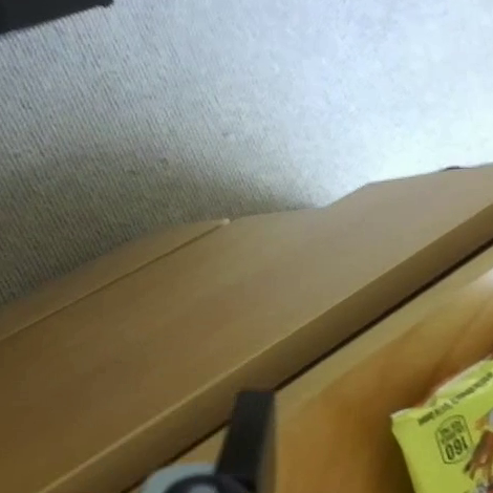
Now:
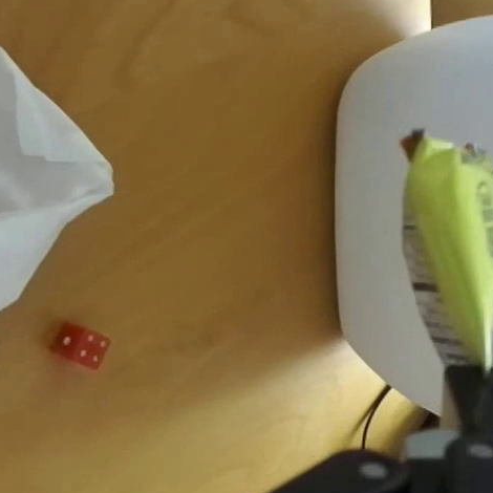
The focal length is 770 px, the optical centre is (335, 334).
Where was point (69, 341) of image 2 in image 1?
out of view
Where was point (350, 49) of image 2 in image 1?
out of view
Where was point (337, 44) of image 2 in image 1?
out of view
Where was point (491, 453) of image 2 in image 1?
on the gripper
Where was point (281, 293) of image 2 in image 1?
out of view
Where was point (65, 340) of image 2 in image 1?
out of view
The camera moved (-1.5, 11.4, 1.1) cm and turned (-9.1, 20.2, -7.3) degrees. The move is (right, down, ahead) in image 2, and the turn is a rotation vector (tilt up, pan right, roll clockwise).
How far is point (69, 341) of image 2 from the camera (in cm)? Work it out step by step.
In image 1: out of view, so can't triangulate
Estimated depth: about 31.7 cm
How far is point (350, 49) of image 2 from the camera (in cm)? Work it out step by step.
In image 1: out of view, so can't triangulate
Estimated depth: about 43.4 cm
